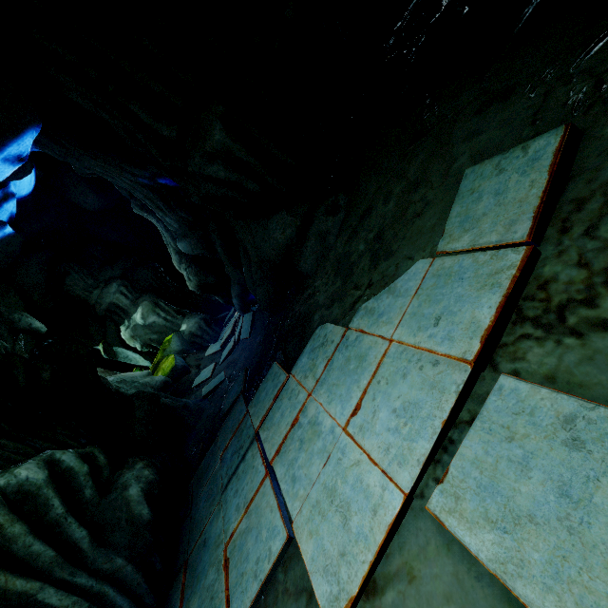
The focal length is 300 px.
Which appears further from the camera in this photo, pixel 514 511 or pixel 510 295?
pixel 510 295

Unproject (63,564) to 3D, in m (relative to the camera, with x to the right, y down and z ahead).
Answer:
(-2.23, 2.42, 2.82)

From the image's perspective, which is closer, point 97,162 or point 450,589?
point 450,589

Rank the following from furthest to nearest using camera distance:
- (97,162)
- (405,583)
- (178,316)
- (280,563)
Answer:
(178,316)
(97,162)
(280,563)
(405,583)

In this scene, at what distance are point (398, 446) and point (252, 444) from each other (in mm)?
2341

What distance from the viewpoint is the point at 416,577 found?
1.41m

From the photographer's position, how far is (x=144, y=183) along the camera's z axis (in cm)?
725

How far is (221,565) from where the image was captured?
2773 millimetres

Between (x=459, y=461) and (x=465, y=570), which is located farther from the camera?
(x=459, y=461)

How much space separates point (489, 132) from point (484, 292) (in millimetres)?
1681

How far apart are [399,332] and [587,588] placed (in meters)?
1.60

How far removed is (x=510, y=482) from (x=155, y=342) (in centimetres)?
1323

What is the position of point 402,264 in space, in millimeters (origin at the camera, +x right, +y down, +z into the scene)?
(946, -379, 2926)

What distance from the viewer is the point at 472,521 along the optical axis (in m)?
1.30

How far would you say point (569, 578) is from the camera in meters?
1.01

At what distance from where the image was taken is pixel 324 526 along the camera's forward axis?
200 cm

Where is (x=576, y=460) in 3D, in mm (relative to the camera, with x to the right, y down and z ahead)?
(1047, 601, 1170)

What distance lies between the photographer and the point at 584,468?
3.73 feet

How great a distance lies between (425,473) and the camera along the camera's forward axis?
5.45 feet

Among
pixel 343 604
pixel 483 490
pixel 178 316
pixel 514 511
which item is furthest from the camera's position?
pixel 178 316

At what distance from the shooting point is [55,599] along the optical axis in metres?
2.60

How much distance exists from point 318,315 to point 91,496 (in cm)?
319

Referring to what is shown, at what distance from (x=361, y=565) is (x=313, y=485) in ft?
2.39
